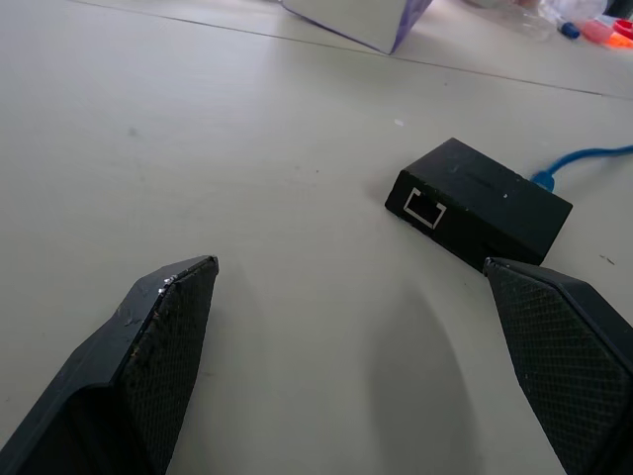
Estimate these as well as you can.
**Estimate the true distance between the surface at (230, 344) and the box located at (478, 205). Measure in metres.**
0.096 meters

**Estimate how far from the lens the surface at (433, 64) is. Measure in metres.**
0.274 meters

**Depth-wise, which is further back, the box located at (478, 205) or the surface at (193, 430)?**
the box located at (478, 205)

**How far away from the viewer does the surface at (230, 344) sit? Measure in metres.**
0.098 meters

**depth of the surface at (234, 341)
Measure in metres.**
0.099 meters

